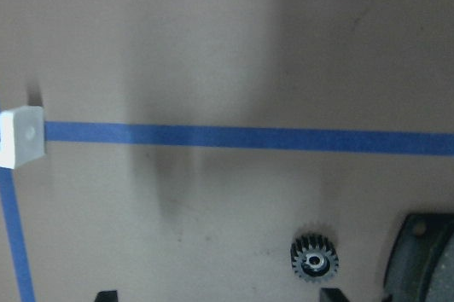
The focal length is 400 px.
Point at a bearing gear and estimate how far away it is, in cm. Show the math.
Pixel: (314, 258)
Opposite edges: (306, 234), (321, 280)
Size in pixels = √((321 − 306)² + (280 − 234)²) = 48 px
True size ≈ 2.4 cm
Depth = focal length × true size ÷ size in pixels = 400 × 2.4 ÷ 48 = 20.0 cm
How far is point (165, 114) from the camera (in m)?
0.183
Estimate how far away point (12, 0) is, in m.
0.178
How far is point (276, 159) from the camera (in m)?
0.182
